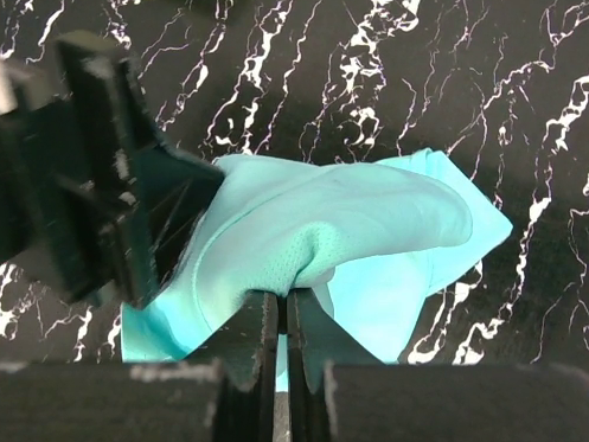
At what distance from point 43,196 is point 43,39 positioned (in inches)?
19.25

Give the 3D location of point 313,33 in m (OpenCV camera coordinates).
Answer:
(0.020, -0.200, 0.496)

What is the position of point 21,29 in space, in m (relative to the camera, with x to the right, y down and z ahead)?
(-0.318, -0.224, 0.531)

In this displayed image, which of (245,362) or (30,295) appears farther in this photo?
(30,295)

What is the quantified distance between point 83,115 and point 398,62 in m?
0.410

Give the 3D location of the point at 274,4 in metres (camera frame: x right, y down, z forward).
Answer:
(-0.022, -0.237, 0.505)

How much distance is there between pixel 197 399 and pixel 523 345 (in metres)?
0.468

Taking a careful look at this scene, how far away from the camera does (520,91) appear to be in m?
0.467

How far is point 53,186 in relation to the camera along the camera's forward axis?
13.9cm

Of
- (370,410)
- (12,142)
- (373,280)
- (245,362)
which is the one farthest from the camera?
(373,280)

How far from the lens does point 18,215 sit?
14.1 centimetres

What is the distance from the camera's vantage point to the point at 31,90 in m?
0.123

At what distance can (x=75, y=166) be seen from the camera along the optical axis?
0.144 meters

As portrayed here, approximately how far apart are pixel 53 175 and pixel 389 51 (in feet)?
1.380

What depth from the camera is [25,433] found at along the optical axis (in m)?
0.031

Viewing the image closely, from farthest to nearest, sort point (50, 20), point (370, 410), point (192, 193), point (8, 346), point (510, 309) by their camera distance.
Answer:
point (50, 20)
point (8, 346)
point (510, 309)
point (192, 193)
point (370, 410)

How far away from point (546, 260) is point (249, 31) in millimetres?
383

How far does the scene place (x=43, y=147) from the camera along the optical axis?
131mm

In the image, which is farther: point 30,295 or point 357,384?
point 30,295

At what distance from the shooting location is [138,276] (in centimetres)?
16.4

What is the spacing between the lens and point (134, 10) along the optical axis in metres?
0.521

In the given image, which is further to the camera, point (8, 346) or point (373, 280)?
point (8, 346)

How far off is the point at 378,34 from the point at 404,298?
29.5 cm
